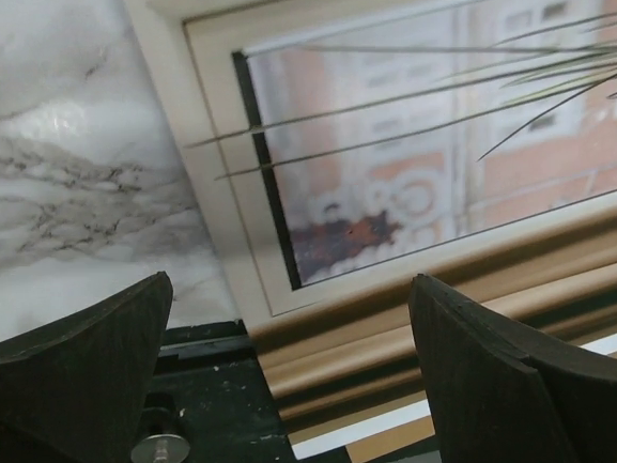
In this image, the depth of the point at [137, 411] is roughly 11.8 centimeters.
In this image, the point at [334, 281] is behind the point at [68, 78] by roughly 6.2 centimeters.
The point at [390, 255] has a depth from the camera of 19.0 centimeters.
